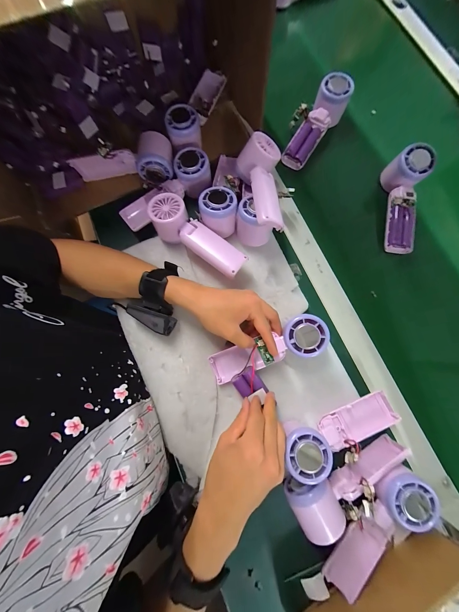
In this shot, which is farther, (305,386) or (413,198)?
(413,198)

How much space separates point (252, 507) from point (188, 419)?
0.407ft

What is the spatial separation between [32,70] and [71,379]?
48.3cm

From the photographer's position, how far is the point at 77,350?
24.3 centimetres

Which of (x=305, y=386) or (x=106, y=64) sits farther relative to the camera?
(x=106, y=64)

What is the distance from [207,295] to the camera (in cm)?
28.1

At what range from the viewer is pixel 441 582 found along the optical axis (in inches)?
8.97

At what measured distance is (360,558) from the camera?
0.268 metres

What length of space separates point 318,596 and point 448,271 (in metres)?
0.760

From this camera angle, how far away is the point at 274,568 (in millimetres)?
284

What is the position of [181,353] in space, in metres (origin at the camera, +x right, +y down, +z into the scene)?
(-0.071, 0.071, 0.327)

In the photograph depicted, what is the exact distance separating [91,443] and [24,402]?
69 millimetres

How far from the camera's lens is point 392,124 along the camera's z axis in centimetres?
67.2

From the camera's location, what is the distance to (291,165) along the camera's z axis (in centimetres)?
40.0

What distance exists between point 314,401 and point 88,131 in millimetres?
567

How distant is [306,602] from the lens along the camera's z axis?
0.279m

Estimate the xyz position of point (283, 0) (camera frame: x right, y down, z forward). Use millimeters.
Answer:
(117, -663, 475)

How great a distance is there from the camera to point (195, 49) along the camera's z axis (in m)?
0.434

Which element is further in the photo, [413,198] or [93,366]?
[413,198]

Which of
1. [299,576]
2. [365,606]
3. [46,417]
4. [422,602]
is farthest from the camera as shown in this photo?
[299,576]

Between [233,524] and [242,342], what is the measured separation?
18.9cm

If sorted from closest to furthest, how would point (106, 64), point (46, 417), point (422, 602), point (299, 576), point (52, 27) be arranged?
point (46, 417), point (422, 602), point (299, 576), point (52, 27), point (106, 64)

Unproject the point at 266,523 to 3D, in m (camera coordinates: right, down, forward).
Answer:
(0.050, 0.295, 0.297)
